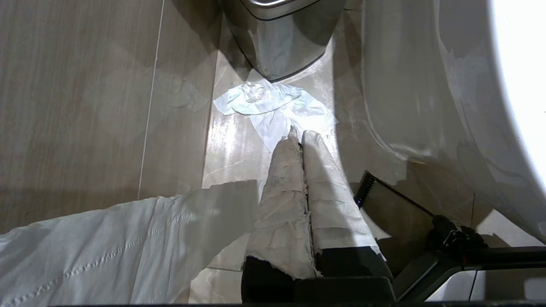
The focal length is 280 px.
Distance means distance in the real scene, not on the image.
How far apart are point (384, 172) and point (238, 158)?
0.321m

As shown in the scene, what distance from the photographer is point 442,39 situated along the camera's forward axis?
0.267 m

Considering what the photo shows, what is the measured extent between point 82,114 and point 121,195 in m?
0.119

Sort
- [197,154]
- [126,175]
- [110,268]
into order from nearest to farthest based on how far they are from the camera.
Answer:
[110,268] < [126,175] < [197,154]

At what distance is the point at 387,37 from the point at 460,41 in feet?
0.969

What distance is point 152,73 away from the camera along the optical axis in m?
0.358

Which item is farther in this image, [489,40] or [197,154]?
[197,154]

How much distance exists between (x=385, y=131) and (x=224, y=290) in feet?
1.574

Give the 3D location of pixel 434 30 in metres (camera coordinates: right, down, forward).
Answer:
(0.167, -0.133, 0.287)

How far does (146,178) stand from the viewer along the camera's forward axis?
0.385 metres

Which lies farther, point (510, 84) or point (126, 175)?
point (126, 175)

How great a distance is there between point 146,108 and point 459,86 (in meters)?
0.348

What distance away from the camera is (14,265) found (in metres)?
0.079

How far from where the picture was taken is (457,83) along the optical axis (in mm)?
245

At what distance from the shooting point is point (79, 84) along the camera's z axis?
9.39 inches

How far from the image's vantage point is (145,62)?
33.8 cm

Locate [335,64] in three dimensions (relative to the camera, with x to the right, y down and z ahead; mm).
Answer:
(137, -205, 609)

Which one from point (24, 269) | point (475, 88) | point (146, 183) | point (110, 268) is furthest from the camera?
point (146, 183)

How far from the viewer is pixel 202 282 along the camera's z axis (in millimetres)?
595

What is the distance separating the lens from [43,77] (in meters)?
0.202

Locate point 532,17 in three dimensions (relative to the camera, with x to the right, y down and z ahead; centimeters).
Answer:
(18.1, -9.8, 19.3)

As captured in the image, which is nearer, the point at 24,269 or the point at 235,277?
the point at 24,269

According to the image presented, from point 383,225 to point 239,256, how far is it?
0.322 metres
